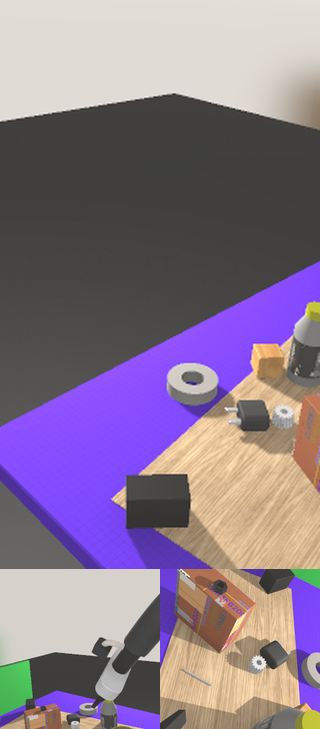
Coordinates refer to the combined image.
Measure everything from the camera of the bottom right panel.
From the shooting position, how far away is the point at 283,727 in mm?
203

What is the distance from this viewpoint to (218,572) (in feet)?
0.919

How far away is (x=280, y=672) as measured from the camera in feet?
1.136

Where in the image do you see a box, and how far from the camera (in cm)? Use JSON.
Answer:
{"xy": [210, 605], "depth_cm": 26.4}

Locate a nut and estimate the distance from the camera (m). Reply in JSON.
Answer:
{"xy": [220, 585], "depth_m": 0.265}

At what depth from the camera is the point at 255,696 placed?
30.9 centimetres

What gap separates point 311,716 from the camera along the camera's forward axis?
189mm

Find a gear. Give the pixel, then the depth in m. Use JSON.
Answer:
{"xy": [255, 666], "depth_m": 0.314}

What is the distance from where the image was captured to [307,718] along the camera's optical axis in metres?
0.187

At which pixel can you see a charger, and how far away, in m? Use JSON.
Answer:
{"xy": [274, 654], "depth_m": 0.330}

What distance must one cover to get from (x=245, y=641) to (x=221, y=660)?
0.201 feet

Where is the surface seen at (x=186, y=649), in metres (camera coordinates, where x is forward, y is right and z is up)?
(0.313, -0.081, 0.000)

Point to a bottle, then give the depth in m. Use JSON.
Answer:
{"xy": [291, 725], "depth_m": 0.197}

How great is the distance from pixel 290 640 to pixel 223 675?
0.164 meters

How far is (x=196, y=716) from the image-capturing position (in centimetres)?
26.9

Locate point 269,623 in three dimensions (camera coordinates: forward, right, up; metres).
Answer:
(0.397, 0.060, 0.053)

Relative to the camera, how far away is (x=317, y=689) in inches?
13.94
